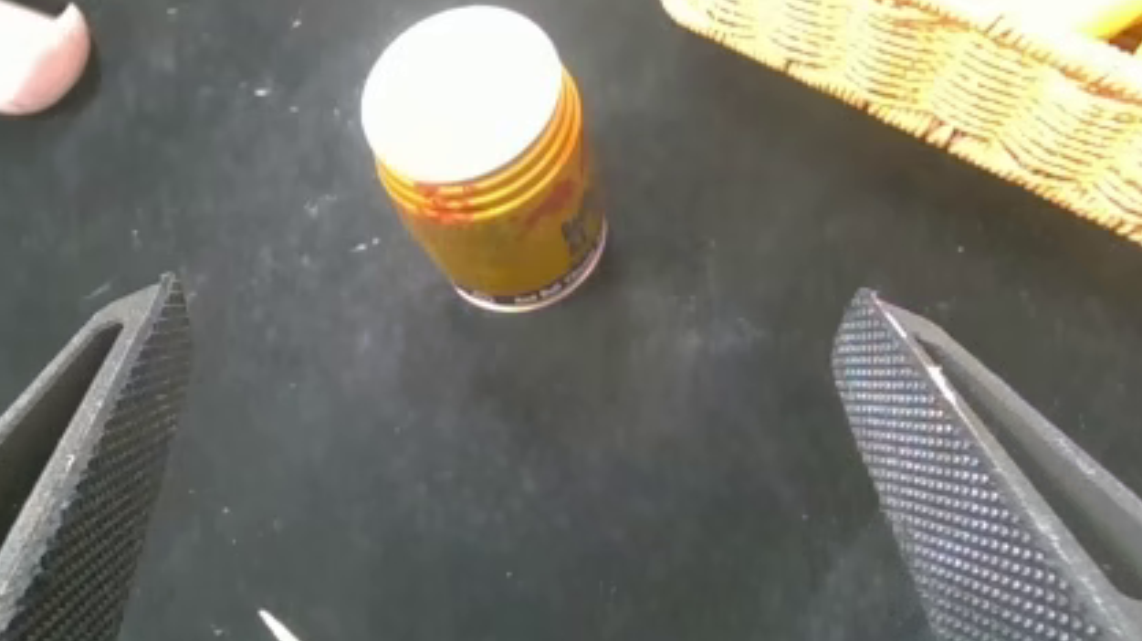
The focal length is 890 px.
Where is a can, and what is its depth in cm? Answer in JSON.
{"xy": [472, 113], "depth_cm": 25.4}
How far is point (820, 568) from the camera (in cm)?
27.1
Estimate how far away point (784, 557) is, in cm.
27.5
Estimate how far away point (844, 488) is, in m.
0.28
